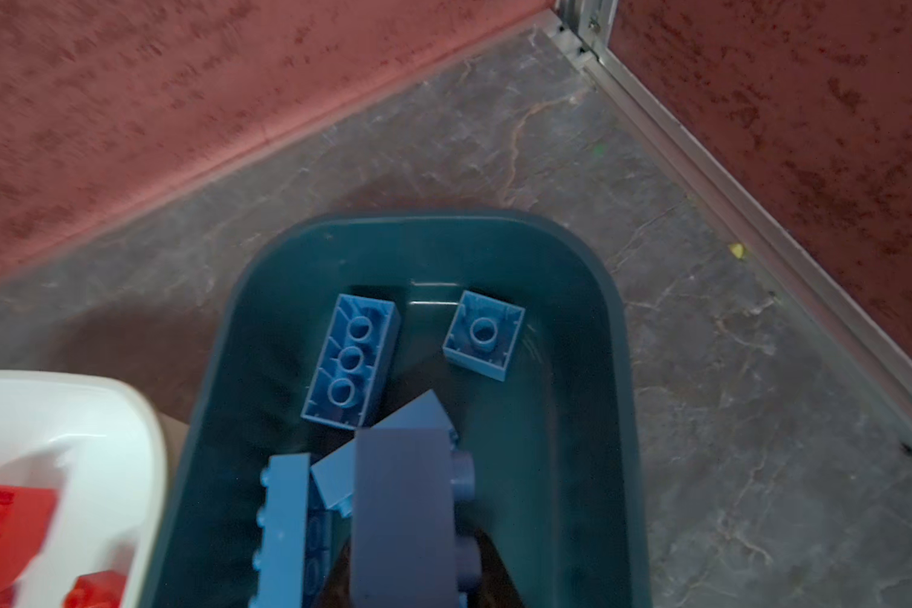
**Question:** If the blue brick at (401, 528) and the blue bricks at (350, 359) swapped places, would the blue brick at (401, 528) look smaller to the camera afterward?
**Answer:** Yes.

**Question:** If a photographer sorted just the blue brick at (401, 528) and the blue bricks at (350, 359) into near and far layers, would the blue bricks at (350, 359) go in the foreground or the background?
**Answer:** The background.

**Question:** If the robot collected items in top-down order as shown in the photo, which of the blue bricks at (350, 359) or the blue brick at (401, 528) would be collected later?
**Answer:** The blue brick.

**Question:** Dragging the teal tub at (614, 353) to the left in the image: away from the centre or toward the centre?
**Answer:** Toward the centre.

